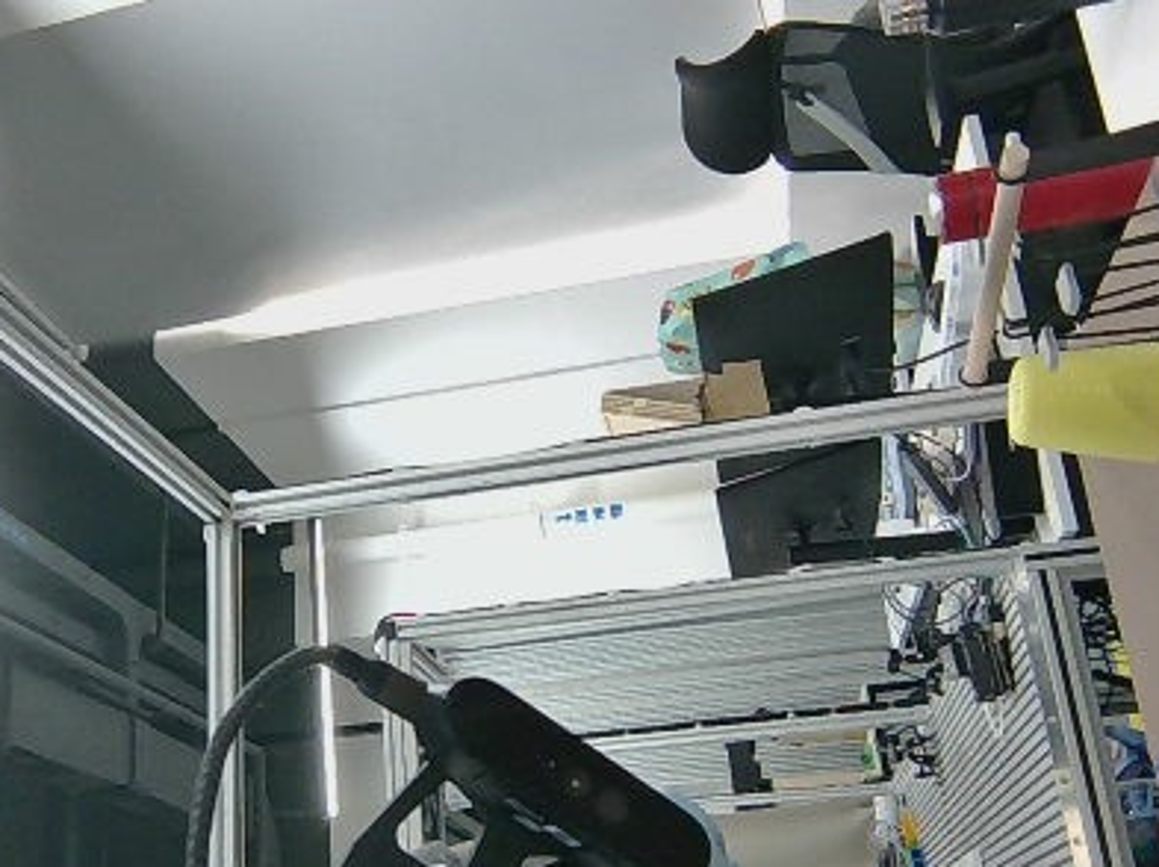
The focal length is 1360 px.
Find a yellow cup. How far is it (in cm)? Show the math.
Location: (1104, 402)
Edges: (1092, 349), (1092, 455)
Size in the image = 455 - 349 = 106 px
Physical size ≈ 6.6 cm
Distance = focal length * physical size / size in the image = 1360 * 6.6 / 106 = 84.7 cm
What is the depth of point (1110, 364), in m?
0.832
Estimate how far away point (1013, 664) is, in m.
2.026
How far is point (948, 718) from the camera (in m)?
2.691
